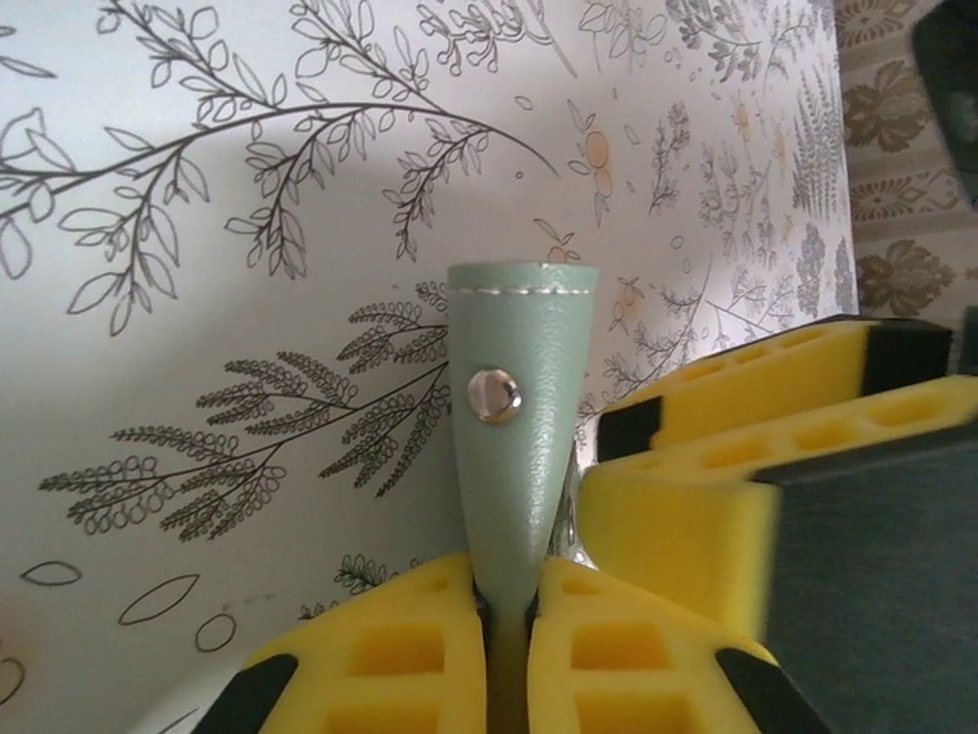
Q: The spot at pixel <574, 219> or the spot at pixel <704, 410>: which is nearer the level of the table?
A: the spot at pixel <574, 219>
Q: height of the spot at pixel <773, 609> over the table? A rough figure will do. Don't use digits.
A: seven centimetres
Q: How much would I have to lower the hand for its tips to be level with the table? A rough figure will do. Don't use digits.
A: four centimetres
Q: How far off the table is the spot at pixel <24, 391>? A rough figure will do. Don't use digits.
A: zero centimetres
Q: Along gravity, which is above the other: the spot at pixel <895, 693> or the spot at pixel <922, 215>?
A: the spot at pixel <895, 693>
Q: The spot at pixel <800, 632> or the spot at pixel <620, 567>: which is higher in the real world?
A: the spot at pixel <800, 632>
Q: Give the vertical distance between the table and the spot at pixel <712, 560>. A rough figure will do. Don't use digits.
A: six centimetres
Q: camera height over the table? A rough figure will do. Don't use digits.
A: ten centimetres
